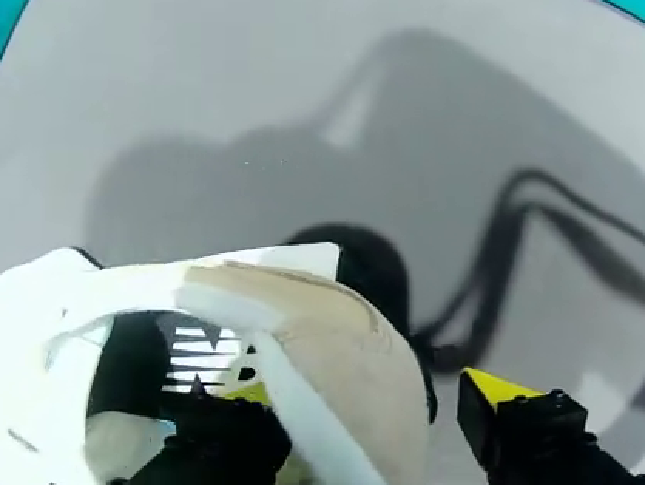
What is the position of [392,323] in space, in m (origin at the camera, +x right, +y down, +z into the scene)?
(0.034, 0.040, 0.154)

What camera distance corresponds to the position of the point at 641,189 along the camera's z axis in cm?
15.7

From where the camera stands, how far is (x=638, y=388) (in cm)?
14.9

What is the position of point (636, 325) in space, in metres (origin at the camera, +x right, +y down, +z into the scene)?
(0.229, 0.061, 0.152)

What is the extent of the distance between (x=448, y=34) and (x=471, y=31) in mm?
19

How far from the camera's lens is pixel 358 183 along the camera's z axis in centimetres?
15.7

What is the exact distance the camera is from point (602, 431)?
0.147m

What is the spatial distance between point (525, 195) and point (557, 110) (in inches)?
2.81

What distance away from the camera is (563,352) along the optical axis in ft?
0.498

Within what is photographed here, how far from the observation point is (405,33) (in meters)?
0.161

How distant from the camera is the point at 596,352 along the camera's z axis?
15.1 cm

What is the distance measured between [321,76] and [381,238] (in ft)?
0.302

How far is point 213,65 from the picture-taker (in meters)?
0.160

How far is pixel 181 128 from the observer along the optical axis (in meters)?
0.158

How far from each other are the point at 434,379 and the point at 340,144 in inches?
5.10

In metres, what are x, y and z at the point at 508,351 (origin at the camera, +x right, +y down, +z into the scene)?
(0.101, 0.061, 0.152)

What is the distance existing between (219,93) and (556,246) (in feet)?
0.687

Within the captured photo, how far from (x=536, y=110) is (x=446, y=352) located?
157mm
